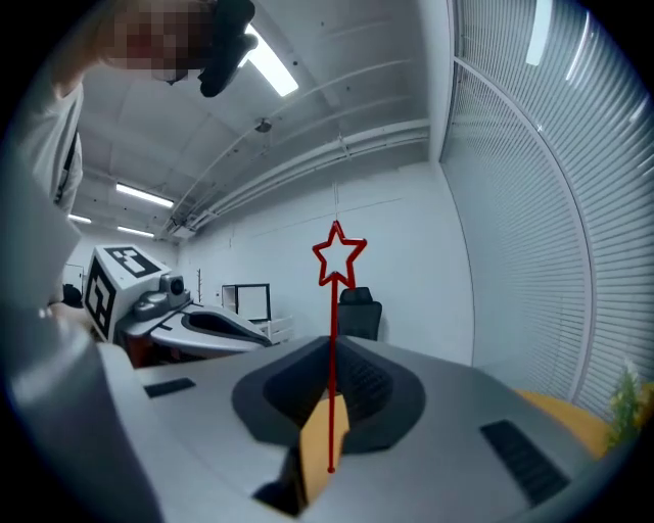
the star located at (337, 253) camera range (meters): 2.01
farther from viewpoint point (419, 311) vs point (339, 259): point (339, 259)
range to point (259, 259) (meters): 2.58
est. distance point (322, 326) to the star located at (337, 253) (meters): 0.98
